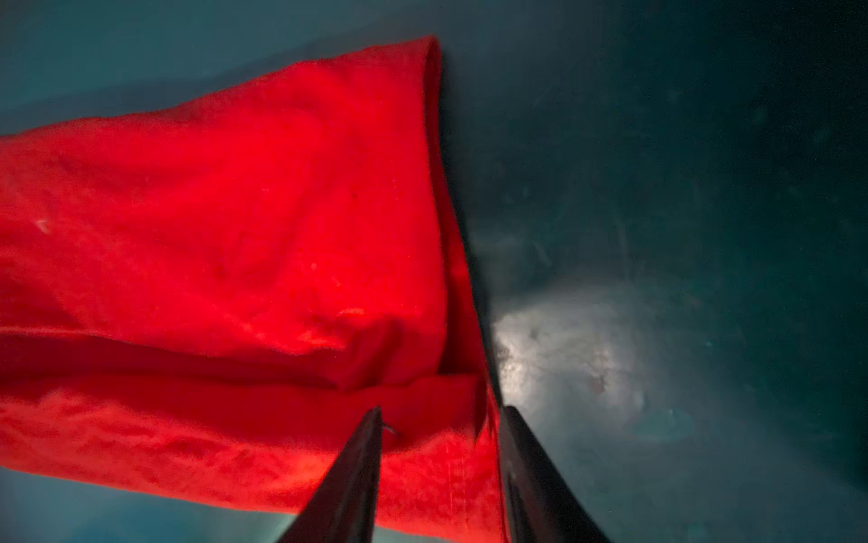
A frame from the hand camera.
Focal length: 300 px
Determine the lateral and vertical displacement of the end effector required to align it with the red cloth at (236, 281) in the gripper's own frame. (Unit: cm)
Left by 8.2 centimeters, then up by 2.3 centimeters

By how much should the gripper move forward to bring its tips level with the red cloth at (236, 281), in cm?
4.9 centimeters

